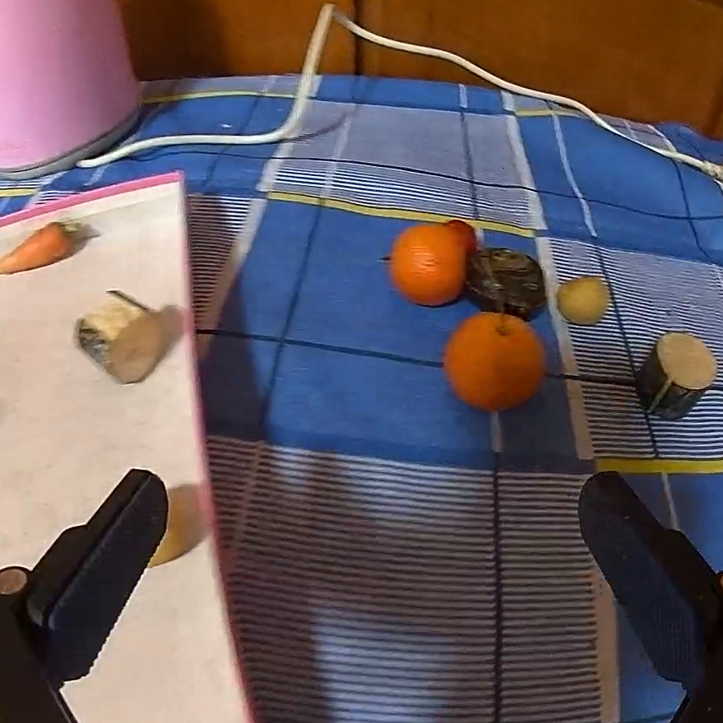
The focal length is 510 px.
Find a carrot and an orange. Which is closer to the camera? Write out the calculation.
Carrot: pixel (48, 244), depth ~ 24.5 cm
Orange: pixel (492, 355), depth ~ 19.3 cm
Comparison: 19.3 < 24.5
Closer: orange
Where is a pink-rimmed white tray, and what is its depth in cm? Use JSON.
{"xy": [163, 704], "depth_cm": 11.8}
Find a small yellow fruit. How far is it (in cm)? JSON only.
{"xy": [583, 299], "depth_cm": 23.7}
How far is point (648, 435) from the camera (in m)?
0.203
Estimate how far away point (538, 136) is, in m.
0.375
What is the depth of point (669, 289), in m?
0.272
